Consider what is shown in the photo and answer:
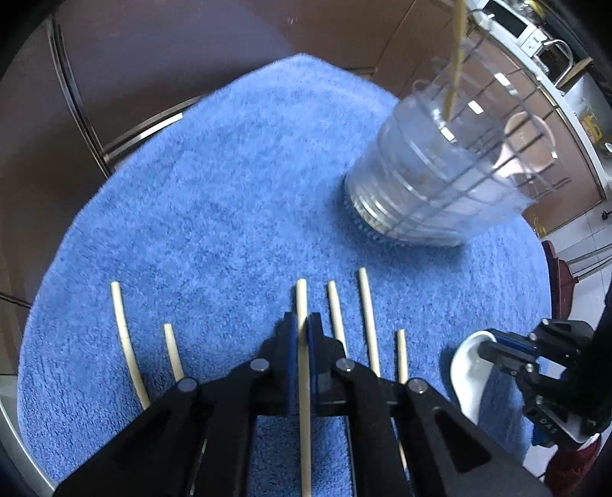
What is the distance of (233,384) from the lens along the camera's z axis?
0.071 m

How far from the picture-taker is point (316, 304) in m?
0.139

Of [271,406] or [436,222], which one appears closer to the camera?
[271,406]

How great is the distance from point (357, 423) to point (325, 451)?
0.092m

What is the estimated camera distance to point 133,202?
125mm

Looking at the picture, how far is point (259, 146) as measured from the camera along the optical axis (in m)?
0.167

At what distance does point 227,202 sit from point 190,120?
0.095 metres

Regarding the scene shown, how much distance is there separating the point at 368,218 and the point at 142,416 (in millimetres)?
163

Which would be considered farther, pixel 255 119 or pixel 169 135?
pixel 255 119

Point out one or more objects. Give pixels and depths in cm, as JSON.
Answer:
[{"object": "blue towel", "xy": [230, 191], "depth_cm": 14.7}]

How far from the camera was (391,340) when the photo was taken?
144mm

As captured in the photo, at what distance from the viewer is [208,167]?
149 mm

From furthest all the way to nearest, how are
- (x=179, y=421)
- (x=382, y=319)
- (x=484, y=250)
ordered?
(x=484, y=250) > (x=382, y=319) > (x=179, y=421)

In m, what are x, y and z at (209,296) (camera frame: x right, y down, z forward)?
(-0.052, 0.022, 0.124)

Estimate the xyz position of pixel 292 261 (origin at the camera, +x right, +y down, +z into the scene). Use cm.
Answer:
(-0.6, 0.2, 14.4)

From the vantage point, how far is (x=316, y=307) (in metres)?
0.139

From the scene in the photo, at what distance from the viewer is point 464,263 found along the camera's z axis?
188 mm

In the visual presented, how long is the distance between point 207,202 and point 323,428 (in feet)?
0.525
